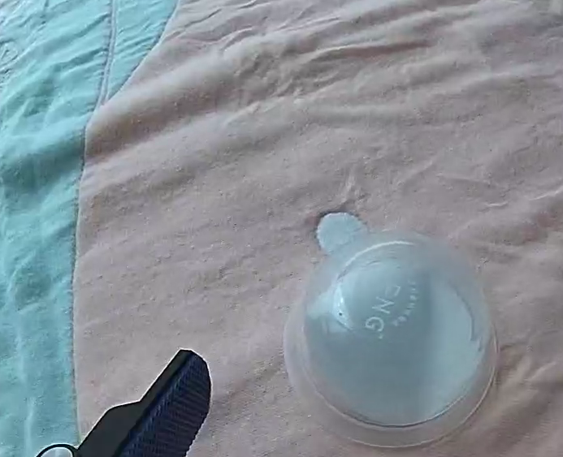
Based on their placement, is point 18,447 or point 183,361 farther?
point 18,447

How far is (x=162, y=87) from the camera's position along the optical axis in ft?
0.763

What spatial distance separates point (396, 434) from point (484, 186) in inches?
4.07

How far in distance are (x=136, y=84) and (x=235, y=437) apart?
0.172 m

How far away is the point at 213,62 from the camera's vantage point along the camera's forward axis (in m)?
0.238

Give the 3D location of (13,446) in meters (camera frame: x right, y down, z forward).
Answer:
(-0.101, 0.076, 0.150)

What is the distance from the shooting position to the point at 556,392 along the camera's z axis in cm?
13.8

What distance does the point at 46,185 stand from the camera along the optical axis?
20.8cm

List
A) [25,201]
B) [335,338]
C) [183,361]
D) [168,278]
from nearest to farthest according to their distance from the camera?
[183,361] → [335,338] → [168,278] → [25,201]

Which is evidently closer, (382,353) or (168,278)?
(382,353)

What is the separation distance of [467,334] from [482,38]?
0.164 m

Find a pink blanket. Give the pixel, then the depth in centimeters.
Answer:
[443,55], 22.9 centimeters

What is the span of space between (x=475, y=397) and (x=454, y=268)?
0.156 feet

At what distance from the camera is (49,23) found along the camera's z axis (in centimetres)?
28.4

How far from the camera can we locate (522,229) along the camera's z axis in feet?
0.568

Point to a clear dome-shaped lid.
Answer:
(391, 339)

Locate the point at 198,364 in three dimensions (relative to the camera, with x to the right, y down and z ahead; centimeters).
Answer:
(-2.0, 3.1, 11.3)

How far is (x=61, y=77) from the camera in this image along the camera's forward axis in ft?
0.821

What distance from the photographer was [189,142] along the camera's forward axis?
8.34 inches
